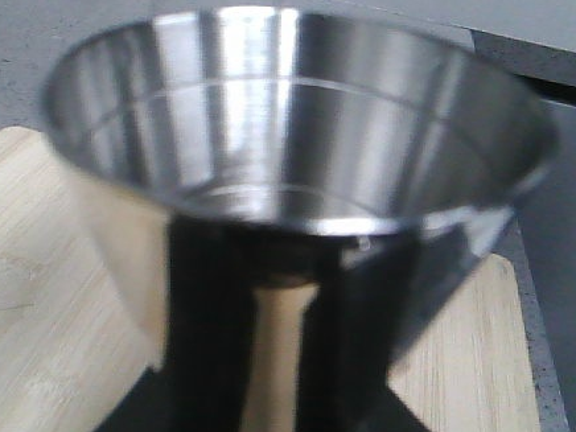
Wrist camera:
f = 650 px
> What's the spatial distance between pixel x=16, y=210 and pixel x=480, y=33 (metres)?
0.612 m.
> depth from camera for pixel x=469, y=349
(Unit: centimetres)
28.2 cm.
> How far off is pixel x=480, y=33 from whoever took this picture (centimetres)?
75.6 cm.
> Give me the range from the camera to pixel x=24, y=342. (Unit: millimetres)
238 mm.
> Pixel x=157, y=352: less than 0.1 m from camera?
Yes.
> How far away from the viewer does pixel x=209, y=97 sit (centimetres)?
10.6 cm.
